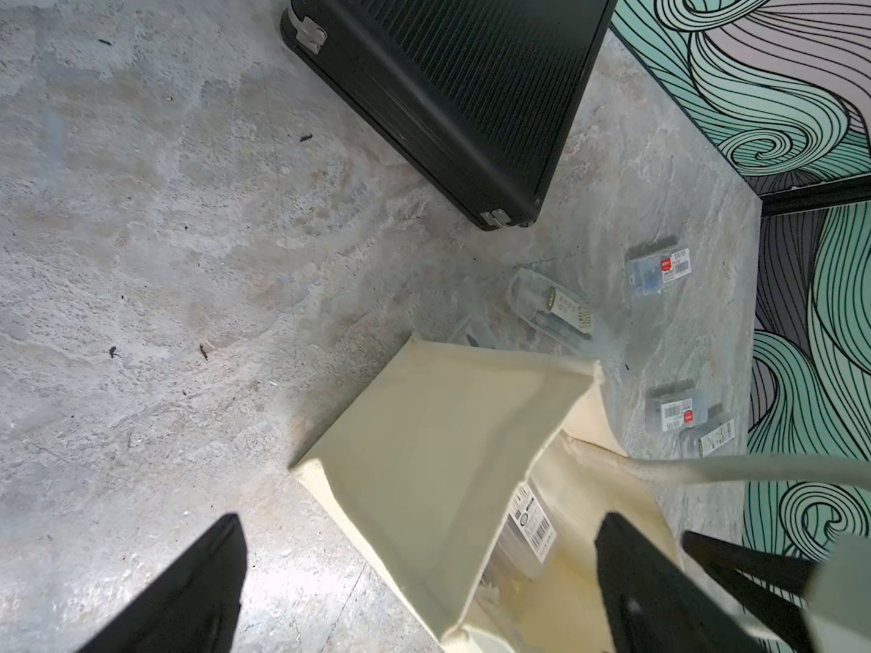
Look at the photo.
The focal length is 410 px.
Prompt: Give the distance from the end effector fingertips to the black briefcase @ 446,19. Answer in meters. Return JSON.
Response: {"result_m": 0.282}

